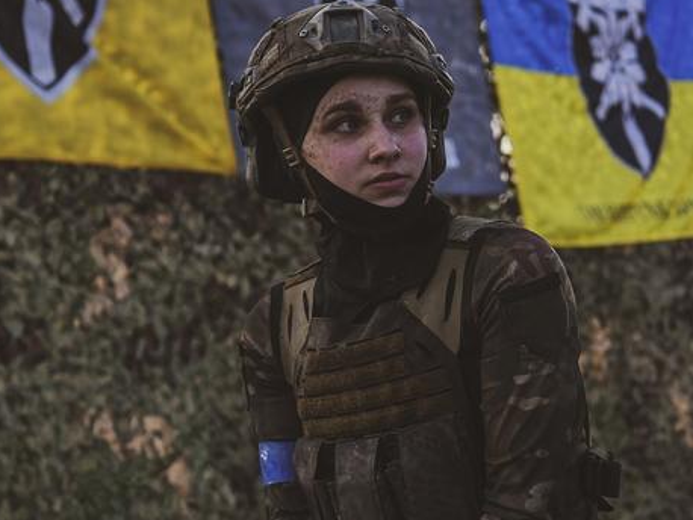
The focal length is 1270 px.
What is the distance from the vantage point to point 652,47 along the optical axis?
8090 mm

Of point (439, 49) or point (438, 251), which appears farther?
point (439, 49)

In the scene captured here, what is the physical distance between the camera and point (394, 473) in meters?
2.13

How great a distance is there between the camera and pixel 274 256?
6.01 m

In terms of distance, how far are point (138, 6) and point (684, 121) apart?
422cm

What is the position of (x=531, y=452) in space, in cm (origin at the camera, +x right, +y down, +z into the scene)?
(29, 31, 202)

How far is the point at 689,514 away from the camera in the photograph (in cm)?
795

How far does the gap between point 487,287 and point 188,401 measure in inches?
137

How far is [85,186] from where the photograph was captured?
5189mm

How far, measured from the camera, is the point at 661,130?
7995 mm

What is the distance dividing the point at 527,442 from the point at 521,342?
159mm

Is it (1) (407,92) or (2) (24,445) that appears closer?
(1) (407,92)

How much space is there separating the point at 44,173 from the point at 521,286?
3.38 meters

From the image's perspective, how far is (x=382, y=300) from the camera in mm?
2219

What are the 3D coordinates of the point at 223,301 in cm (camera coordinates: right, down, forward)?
(-55, 19, 569)

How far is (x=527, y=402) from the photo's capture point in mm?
2030

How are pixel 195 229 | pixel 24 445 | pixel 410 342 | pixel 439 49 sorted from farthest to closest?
pixel 439 49 → pixel 195 229 → pixel 24 445 → pixel 410 342

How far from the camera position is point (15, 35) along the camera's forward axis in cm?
483

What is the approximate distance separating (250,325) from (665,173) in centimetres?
600

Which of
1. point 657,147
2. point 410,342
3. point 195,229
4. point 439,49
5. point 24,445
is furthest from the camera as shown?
point 657,147

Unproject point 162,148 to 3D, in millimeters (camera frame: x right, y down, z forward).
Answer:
(-768, -464, 5264)

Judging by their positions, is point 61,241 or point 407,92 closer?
point 407,92

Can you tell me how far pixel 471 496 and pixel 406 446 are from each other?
13cm
